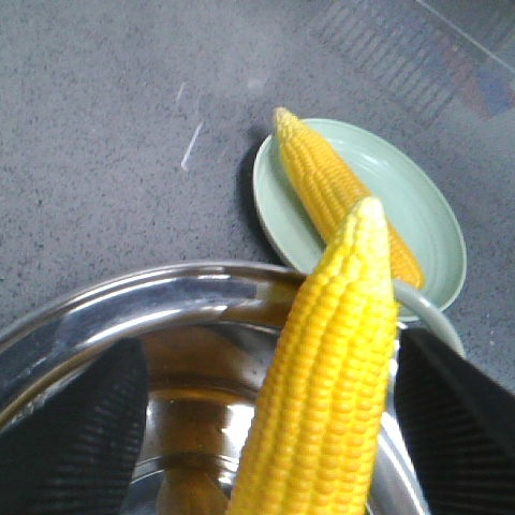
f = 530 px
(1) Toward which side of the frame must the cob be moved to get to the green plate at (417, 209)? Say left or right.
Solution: Right.
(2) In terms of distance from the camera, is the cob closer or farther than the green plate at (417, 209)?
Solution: Closer.
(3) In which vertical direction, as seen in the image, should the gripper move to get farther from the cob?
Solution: Up.
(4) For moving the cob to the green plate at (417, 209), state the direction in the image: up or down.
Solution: Up.
